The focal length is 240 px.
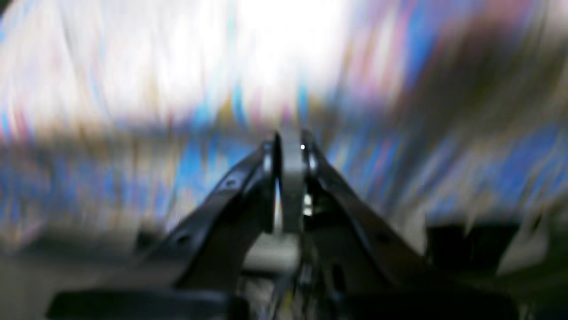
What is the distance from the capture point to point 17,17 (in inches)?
7.98

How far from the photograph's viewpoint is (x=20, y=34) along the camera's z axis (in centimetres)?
20.2
